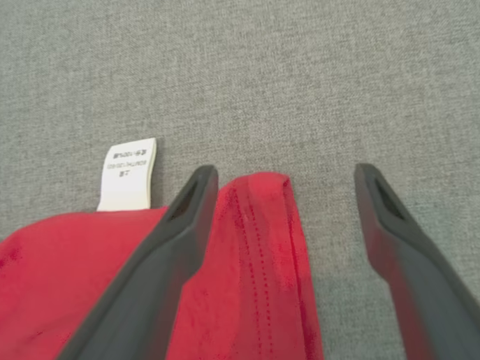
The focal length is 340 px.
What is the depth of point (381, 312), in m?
0.13
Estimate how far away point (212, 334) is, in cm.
13.4
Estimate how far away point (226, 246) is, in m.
0.14
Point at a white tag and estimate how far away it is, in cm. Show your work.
Position in the image: (127, 170)
Edges: (123, 210), (130, 141)
Apparent span = √((130 − 123)² + (210 − 141)²) = 69 px
True span ≈ 3.0 cm
Depth = focal length × true span ÷ apparent span = 340 × 3.0 ÷ 69 = 14.8 cm
